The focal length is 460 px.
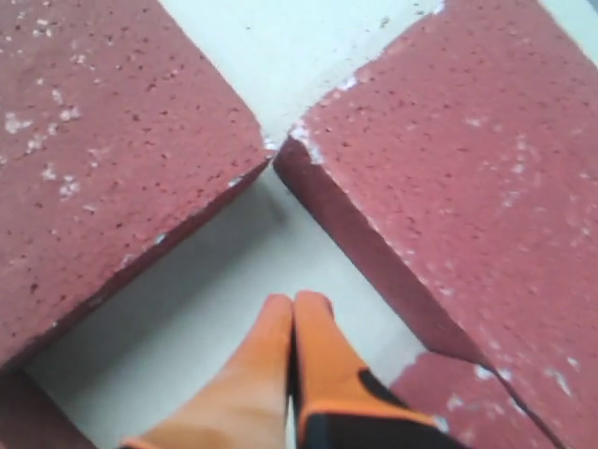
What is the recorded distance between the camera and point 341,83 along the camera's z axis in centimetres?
16.0

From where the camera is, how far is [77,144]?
0.430ft

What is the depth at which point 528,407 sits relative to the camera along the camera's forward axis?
0.159 metres

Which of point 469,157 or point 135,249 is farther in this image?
point 469,157

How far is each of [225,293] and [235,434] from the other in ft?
0.418

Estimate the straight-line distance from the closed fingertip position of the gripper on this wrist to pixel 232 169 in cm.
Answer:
5.0

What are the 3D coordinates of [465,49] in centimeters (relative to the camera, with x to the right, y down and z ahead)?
(6.2, -5.8, 17.2)

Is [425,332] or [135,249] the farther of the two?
[425,332]

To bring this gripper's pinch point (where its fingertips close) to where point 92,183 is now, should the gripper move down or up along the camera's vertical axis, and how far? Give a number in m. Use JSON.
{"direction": "up", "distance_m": 0.038}

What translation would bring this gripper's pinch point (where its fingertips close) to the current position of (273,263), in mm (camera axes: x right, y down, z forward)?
(-10, -7, 72)

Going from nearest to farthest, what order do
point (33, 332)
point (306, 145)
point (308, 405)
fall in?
1. point (308, 405)
2. point (33, 332)
3. point (306, 145)

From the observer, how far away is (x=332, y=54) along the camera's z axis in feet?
0.690

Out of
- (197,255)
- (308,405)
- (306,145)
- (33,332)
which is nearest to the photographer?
(308,405)

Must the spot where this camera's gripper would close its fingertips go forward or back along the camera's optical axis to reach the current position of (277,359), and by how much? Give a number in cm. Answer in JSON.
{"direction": "back", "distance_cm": 3.7}

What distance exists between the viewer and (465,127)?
0.168 m

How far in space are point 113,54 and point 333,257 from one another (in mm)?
114

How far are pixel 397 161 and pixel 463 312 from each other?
57mm

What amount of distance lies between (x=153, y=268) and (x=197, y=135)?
0.230 ft

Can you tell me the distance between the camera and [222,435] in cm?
6.0

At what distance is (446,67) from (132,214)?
0.393 feet

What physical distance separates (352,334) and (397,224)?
62 millimetres

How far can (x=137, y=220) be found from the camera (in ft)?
0.430

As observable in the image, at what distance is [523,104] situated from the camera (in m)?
0.175

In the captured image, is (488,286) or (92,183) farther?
(488,286)

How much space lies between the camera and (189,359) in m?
0.181

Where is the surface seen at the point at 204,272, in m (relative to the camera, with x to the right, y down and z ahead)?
(-0.038, 0.027, 0.186)

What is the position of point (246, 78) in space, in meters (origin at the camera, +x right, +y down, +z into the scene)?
(-0.023, -0.055, 0.201)
